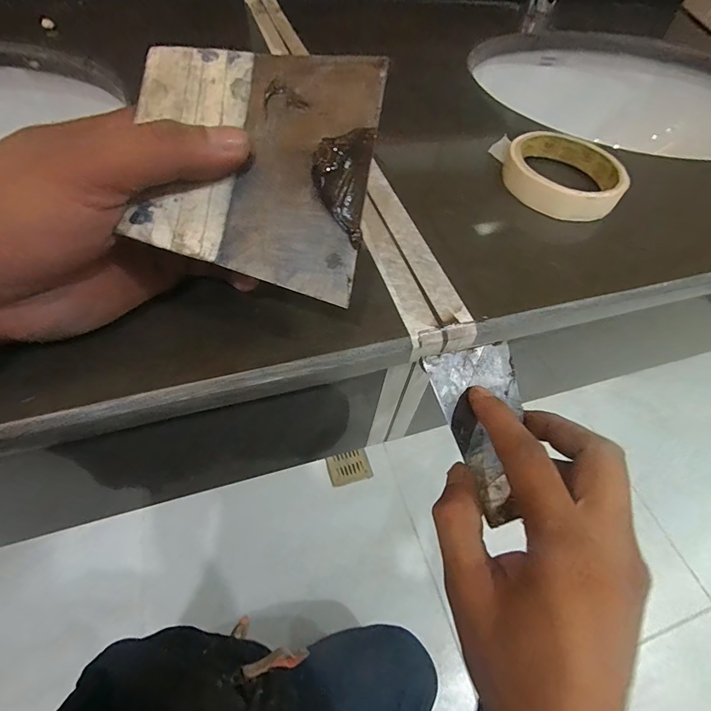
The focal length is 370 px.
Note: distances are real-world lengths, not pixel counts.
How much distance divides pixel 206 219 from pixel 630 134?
768 mm

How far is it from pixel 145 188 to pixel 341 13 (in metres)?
0.635

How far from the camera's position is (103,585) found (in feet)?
2.533

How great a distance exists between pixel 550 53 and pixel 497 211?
243 millimetres

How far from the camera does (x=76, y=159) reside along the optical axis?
125 mm

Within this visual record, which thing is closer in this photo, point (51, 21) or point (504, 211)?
point (51, 21)

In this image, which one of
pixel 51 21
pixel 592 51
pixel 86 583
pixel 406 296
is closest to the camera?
pixel 406 296

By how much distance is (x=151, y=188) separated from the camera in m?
0.145

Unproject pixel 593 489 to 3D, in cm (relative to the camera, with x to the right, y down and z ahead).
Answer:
(11.0, 6.2, 17.2)

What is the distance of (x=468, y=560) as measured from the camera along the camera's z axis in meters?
0.171

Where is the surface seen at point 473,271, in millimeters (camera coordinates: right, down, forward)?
(204, -145, 643)

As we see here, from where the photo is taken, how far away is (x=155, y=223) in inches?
5.88

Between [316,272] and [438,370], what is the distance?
9.2 centimetres

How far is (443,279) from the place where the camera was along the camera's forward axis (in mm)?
226

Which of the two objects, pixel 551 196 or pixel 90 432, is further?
pixel 551 196

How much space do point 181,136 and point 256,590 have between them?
0.919 meters

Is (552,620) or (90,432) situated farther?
(90,432)

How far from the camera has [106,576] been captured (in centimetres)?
77.7

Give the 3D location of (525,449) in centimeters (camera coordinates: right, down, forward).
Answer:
(7.7, 4.3, 16.9)

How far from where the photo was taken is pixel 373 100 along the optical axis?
0.530 ft

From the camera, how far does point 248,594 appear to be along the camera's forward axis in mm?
811

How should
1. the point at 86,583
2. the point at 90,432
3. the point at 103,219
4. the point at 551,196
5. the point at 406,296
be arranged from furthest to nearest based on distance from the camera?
the point at 86,583 → the point at 551,196 → the point at 406,296 → the point at 90,432 → the point at 103,219

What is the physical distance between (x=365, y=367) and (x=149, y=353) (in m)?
0.117
